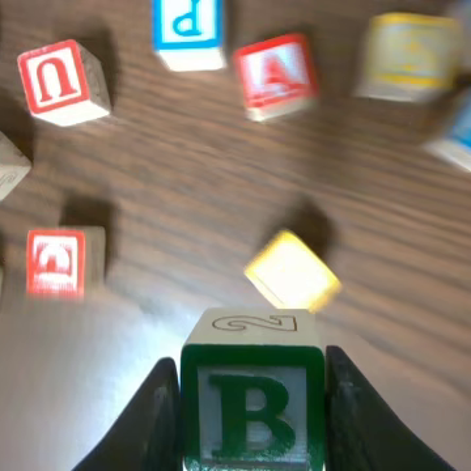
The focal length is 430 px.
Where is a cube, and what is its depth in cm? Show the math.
Pixel: (253, 359)
Edge pixels: (182, 389), (323, 389)
Apparent size = 323 - 182 = 141 px
Real size ≈ 2.8 cm
Depth = focal length × real size / apparent size = 430 × 2.8 / 141 = 8.5 cm
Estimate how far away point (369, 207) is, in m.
0.22
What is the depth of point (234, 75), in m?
0.22
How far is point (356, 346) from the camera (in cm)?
22.8
